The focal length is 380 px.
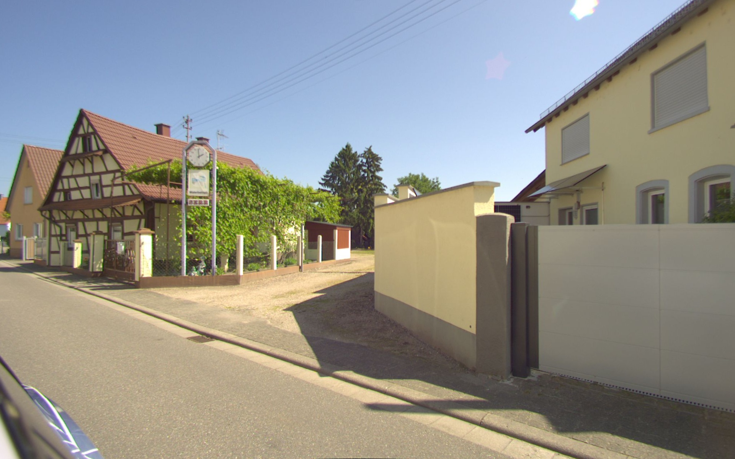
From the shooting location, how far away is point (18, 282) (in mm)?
13436

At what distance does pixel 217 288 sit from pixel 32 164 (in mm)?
26089

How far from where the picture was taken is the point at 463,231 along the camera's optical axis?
4.56 m

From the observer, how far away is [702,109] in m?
7.77

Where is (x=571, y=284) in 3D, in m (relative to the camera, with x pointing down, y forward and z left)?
(0.54, 3.82, -2.10)

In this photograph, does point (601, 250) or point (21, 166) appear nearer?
point (601, 250)

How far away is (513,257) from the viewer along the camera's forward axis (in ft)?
13.3

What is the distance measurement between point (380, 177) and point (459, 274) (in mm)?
58986

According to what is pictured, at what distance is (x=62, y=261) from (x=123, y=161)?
5.42 metres

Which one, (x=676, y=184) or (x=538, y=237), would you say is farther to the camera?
(x=676, y=184)

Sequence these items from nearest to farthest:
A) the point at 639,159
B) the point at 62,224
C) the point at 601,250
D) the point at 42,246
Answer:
the point at 601,250, the point at 639,159, the point at 62,224, the point at 42,246

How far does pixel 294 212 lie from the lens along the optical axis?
19328 millimetres

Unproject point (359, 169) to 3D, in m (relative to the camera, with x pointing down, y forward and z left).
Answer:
(-9.62, 63.86, 0.39)

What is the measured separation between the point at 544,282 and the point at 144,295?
9.66 meters

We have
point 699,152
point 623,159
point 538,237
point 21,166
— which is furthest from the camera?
point 21,166

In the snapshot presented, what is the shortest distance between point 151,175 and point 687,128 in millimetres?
16186

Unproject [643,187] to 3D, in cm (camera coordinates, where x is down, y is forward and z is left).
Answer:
(-100, 959, -707)

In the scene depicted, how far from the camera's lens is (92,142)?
17.7 metres

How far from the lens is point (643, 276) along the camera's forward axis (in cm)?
345

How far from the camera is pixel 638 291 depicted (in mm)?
3476

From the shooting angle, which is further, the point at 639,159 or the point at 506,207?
the point at 639,159

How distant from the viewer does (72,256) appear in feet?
52.8

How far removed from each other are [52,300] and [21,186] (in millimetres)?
26856
